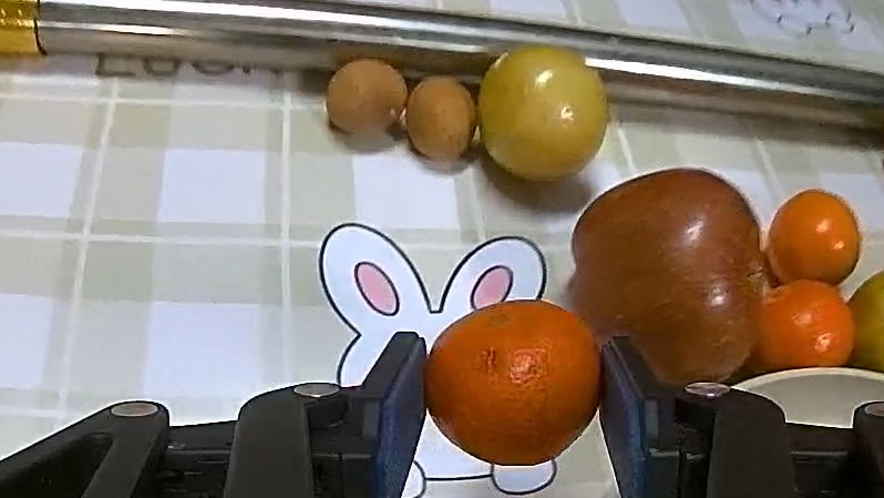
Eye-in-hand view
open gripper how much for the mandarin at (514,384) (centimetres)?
I'd estimate 3.3 cm.
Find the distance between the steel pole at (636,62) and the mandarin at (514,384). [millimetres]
Just about 208 mm.
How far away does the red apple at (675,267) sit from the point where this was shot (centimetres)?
It's roughly 22.2 cm from the lens.
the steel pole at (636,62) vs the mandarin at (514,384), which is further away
the steel pole
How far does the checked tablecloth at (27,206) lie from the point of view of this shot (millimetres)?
That's 241 mm.
